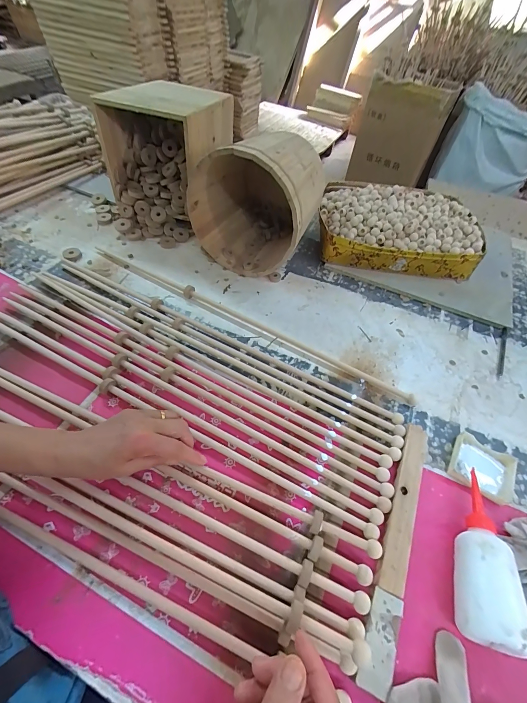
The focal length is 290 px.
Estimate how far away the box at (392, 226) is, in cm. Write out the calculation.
Opposite edges: (319, 219), (485, 241)
Actual size ≈ 41.2 cm
Apparent size = √((485 − 319)² + (241 − 219)²) = 167 px
Depth = focal length × actual size / apparent size = 290 × 41.2 / 167 = 71.5 cm
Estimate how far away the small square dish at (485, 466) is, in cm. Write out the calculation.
Opposite edges: (451, 453), (514, 486)
Actual size ≈ 10.1 cm
Apparent size = √((514 − 451)² + (486 − 453)²) = 71 px
Depth = focal length × actual size / apparent size = 290 × 10.1 / 71 = 41.3 cm
